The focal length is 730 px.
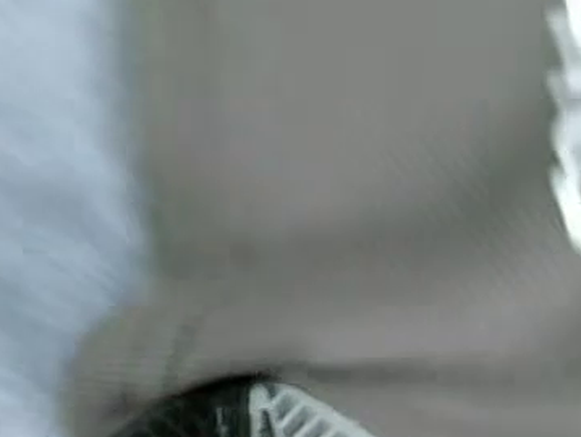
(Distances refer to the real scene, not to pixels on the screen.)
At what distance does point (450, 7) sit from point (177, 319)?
0.239ft

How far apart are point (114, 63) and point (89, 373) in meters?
0.057

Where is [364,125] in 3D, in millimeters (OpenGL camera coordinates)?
(13, 16, -132)

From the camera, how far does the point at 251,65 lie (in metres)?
0.128

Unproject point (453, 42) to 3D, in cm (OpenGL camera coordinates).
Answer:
(2.8, 3.0, -13.1)

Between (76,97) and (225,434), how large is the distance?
6.3 centimetres

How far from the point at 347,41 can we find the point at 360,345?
55 mm

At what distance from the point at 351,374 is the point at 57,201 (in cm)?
6.4

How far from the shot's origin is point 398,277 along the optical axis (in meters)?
0.139

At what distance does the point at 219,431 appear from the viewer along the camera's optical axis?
0.120 meters

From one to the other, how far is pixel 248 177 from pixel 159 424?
0.151 feet

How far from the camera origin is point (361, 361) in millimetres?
140

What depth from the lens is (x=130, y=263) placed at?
134 mm

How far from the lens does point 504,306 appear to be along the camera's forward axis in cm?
14.2

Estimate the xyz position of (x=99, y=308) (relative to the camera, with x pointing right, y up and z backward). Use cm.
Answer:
(-3.5, -1.7, -13.5)

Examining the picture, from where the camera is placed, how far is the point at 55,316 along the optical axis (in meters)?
0.136

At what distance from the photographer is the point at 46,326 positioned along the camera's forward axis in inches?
5.36

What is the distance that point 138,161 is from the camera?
130 millimetres
